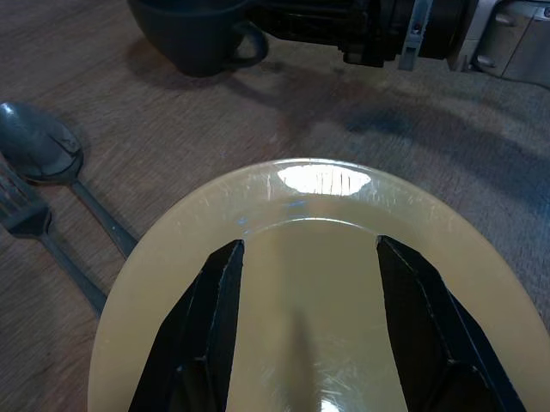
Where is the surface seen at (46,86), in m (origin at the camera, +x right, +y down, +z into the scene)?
(-0.175, -0.089, 0.266)

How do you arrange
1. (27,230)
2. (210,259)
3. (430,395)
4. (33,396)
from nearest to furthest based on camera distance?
1. (430,395)
2. (210,259)
3. (33,396)
4. (27,230)

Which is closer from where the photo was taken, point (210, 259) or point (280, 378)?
point (210, 259)

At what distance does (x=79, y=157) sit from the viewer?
222mm

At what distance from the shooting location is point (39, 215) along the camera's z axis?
0.197 metres

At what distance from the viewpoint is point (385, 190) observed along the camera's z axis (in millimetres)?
205

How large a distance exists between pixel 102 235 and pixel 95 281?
1.08 inches

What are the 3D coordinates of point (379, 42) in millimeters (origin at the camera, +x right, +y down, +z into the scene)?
(64, -101, 219)

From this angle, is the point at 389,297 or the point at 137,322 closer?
the point at 389,297

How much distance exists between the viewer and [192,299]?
7.7cm

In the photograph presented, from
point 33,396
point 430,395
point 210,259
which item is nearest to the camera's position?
point 430,395

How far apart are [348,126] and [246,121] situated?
77 millimetres

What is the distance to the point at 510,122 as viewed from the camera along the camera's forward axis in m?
0.283

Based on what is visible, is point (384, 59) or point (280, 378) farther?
point (384, 59)

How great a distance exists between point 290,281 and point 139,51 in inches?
9.61

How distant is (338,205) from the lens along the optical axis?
202 millimetres

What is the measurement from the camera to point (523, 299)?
169 mm

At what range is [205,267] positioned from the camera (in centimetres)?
8.8

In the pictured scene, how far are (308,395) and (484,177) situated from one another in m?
0.194

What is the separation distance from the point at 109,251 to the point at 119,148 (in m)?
0.080

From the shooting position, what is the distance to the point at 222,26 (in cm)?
24.6

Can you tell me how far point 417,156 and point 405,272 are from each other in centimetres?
18.7

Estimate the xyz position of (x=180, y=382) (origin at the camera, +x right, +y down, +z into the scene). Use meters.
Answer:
(-0.017, 0.032, 0.062)
